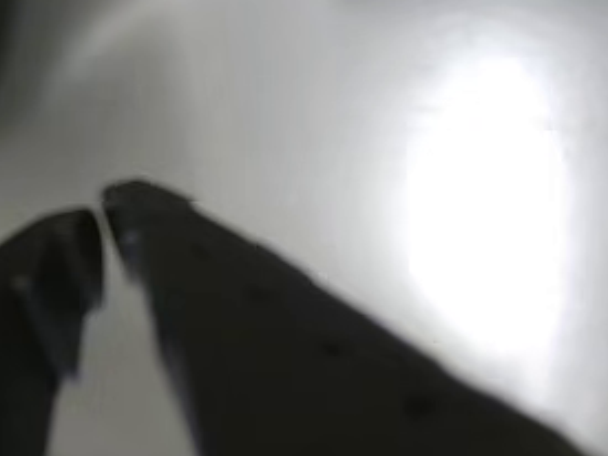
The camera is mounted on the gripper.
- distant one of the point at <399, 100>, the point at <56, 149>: point at <56, 149>
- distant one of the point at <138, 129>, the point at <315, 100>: point at <138, 129>
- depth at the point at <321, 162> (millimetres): 175
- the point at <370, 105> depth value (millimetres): 162
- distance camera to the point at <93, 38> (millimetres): 180
